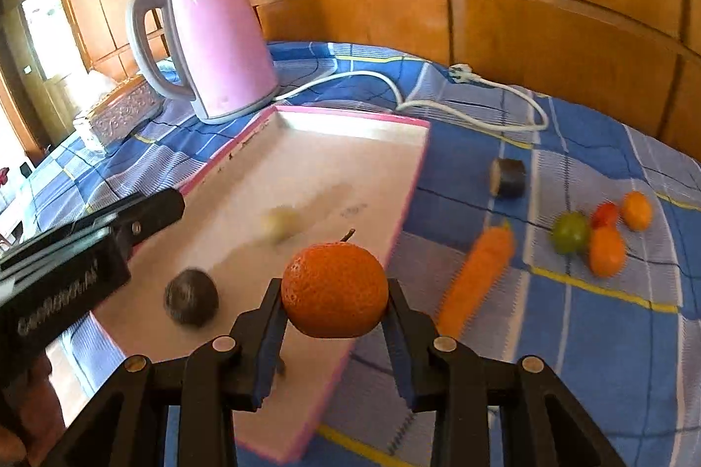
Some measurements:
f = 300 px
Judging sizes from this photo as if everything were the same distance away, would you underestimate or overestimate the size of the pink kettle at x=222, y=64 relative to the orange fruit at x=335, y=289? underestimate
If this photo were rotated 90 degrees clockwise, would the orange fruit at x=335, y=289 be below or above the carrot at x=488, y=257? above
If two balls were rolled at equal speed straight from the camera, one to the pink kettle at x=222, y=64 and one to the carrot at x=488, y=257, which object would be hit first, the carrot at x=488, y=257 or the pink kettle at x=222, y=64? the carrot
If the photo were read like a map with north at the top, which of the carrot at x=488, y=257 or the pink kettle at x=222, y=64 would be further south? the carrot
A vertical line sweeps across the photo from right to left. Which does it reach last, the carrot at x=488, y=257 or the orange fruit at x=335, y=289? the orange fruit
Suppose a radar at the camera lens pinged once. Would the echo off the green fruit at x=571, y=226 arrive before the echo off the orange fruit at x=335, y=289? no
